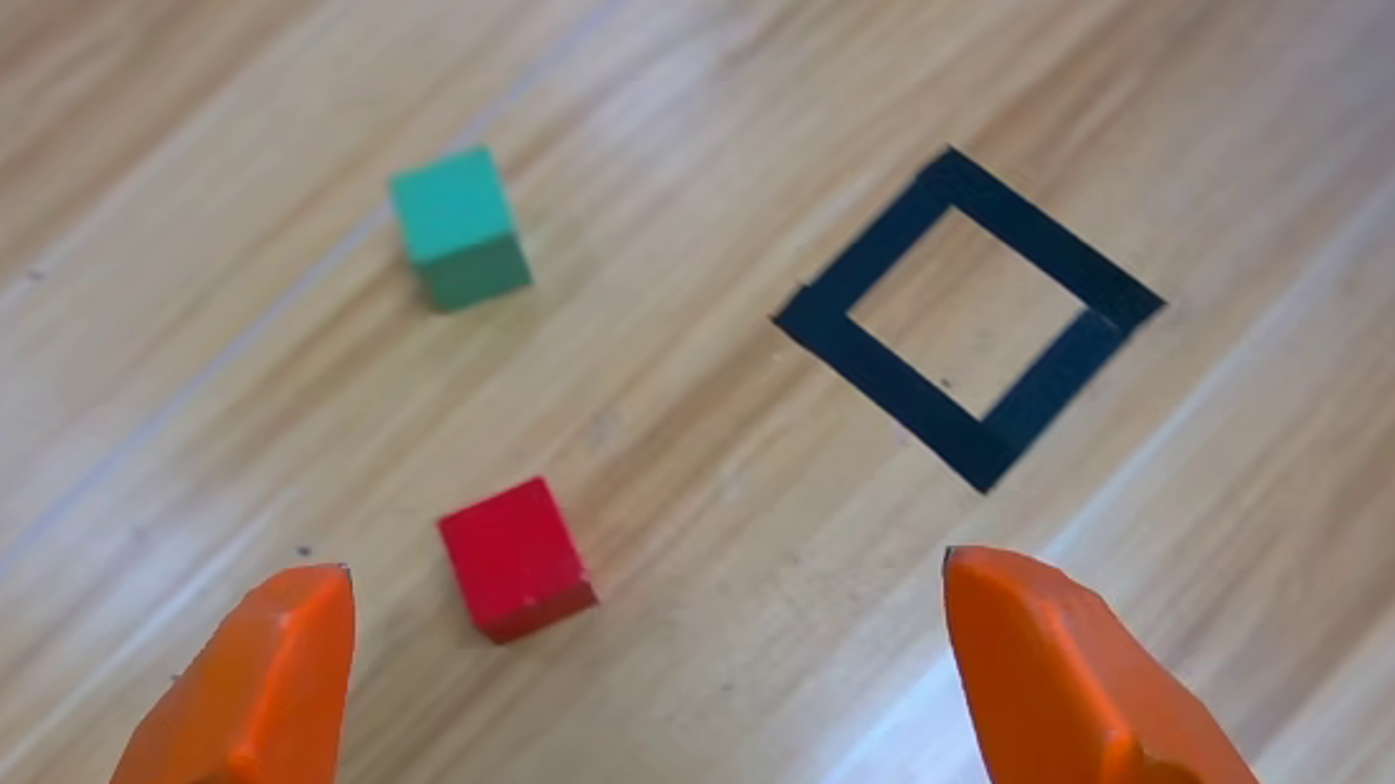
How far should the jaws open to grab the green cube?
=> 1.6 inches
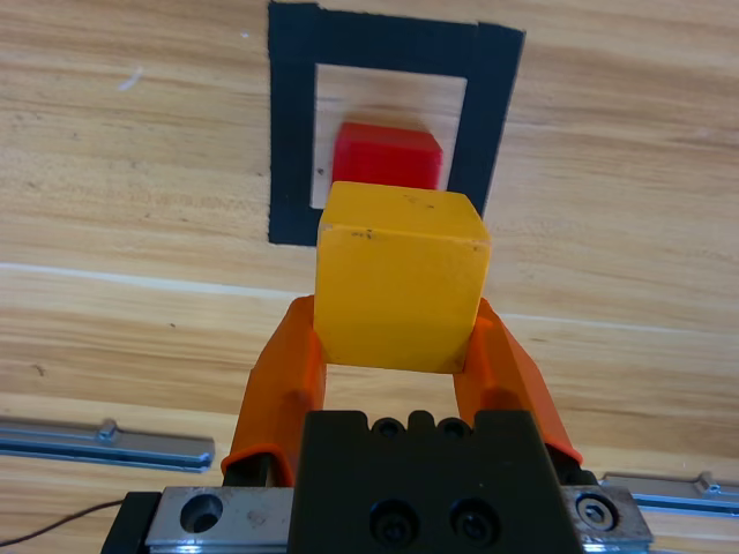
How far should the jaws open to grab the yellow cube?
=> 1.7 inches
